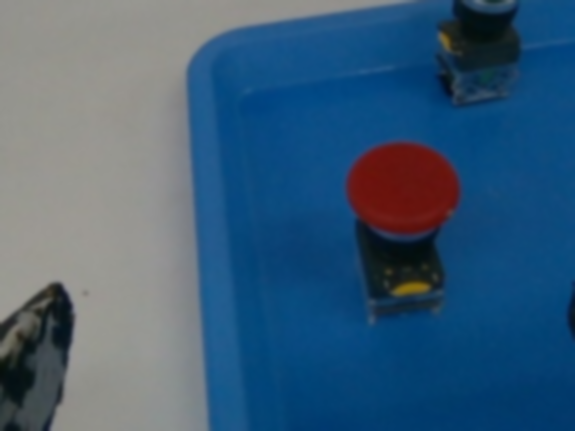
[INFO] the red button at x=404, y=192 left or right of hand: Right.
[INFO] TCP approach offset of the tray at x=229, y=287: 0.105 m.
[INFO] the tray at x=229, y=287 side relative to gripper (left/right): Left.
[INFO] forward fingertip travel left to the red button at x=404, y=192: 0.096 m.
